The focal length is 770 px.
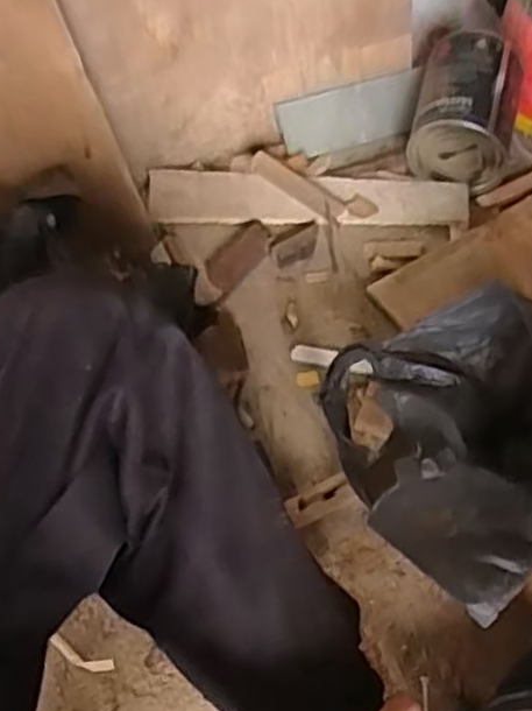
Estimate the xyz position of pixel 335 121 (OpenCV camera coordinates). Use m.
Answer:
(0.086, -0.259, 0.930)

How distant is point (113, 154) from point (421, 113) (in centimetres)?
32.5

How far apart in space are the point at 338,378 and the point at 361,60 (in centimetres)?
42.3

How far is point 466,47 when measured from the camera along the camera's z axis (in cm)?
86.3

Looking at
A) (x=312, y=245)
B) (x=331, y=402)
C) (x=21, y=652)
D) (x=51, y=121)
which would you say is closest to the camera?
(x=21, y=652)

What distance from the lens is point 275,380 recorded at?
0.798 meters

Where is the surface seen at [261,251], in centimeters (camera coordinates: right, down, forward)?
(0.0, -10.6, 86.1)

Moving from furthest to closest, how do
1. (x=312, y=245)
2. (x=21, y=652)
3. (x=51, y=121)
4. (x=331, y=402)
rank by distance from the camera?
(x=312, y=245) → (x=51, y=121) → (x=331, y=402) → (x=21, y=652)

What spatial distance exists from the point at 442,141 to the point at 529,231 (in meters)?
0.134

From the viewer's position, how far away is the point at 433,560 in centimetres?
57.8

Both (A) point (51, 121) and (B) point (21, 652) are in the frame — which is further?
(A) point (51, 121)

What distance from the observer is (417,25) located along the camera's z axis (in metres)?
1.016

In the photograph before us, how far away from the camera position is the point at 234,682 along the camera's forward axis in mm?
481

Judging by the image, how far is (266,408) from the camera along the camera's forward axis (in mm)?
793

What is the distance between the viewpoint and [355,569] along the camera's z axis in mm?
686

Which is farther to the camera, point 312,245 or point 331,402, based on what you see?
point 312,245

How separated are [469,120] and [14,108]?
0.430m

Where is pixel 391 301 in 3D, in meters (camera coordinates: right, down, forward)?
(0.135, -0.054, 0.815)

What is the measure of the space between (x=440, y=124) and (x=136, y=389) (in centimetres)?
53.4

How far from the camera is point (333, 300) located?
83.2 centimetres

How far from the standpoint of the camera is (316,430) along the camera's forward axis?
752 millimetres

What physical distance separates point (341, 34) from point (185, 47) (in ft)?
0.555
